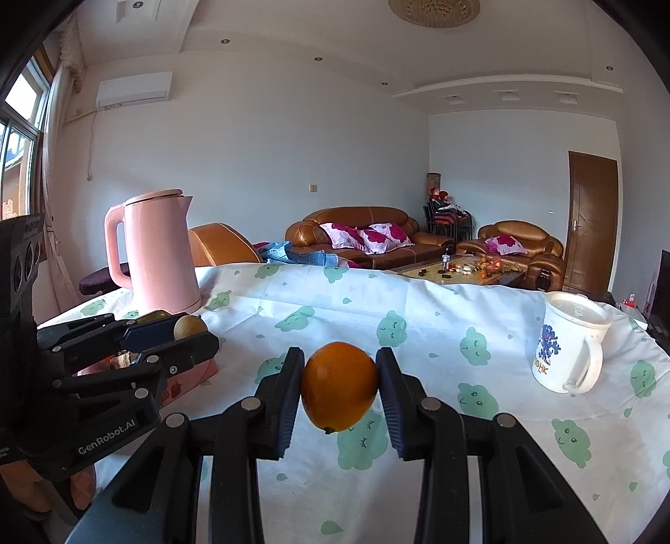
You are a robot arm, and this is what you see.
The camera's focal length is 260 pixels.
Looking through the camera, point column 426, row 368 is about 278 mm away.
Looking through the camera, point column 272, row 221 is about 2708 mm away.
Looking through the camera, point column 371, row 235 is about 2798 mm away.
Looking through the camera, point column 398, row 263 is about 2625 mm away.
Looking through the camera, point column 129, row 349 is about 123 mm away.
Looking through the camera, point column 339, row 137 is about 2950 mm away.
